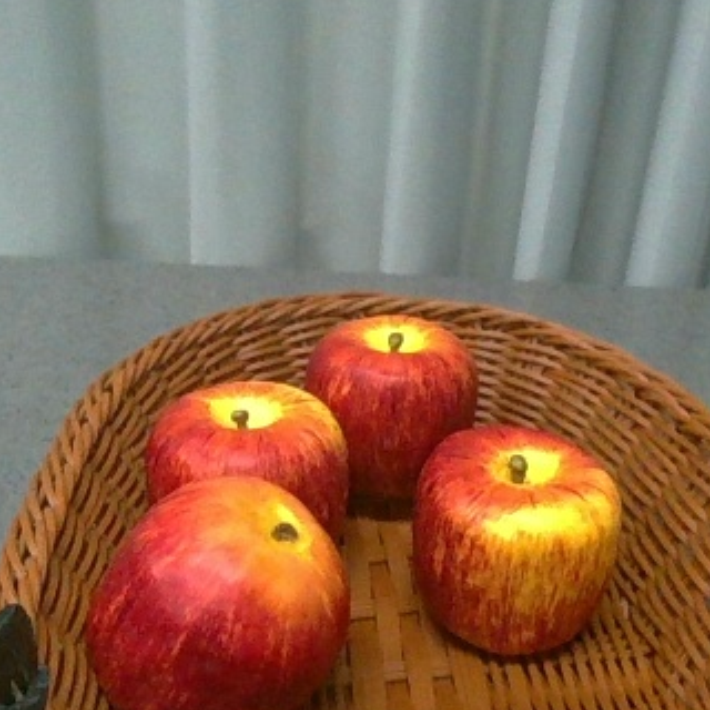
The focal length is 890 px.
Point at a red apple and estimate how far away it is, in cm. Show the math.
Location: (271, 431)
Opposite edges: (152, 428), (347, 468)
Span in the image = √((347 − 152)² + (468 − 428)²) = 199 px
Actual span ≈ 6.9 cm
Distance = focal length × actual span / span in the image = 890 × 6.9 / 199 = 30.9 cm
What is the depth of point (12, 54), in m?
0.598
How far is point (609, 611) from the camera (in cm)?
32.1
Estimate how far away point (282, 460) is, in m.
0.288
